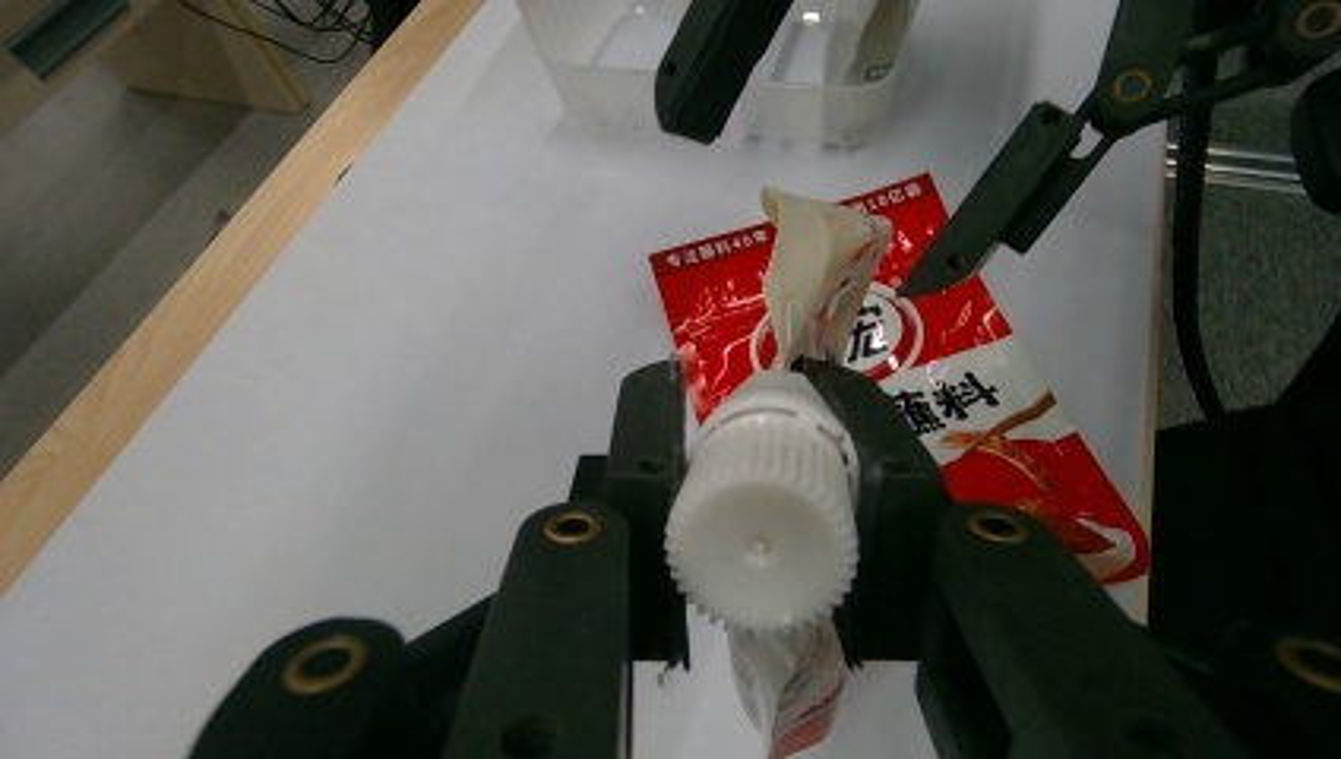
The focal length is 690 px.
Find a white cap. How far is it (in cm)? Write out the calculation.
Pixel: (760, 526)
Edges: (678, 499), (852, 499)
Size in the image = 852 - 678 = 174 px
Actual size ≈ 1.9 cm
Distance from the camera = focal length × actual size / size in the image = 690 × 1.9 / 174 = 7.5 cm
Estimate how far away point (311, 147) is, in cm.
52.6
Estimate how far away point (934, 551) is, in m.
0.07
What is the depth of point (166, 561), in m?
0.34
